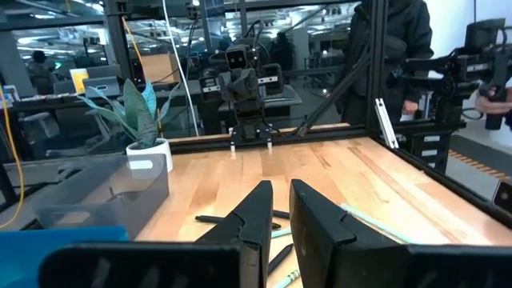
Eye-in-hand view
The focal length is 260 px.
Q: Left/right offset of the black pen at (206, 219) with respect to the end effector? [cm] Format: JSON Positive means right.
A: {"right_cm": -9.6}
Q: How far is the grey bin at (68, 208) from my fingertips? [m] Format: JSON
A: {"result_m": 0.370}
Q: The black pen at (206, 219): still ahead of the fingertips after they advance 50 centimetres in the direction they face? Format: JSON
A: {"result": false}
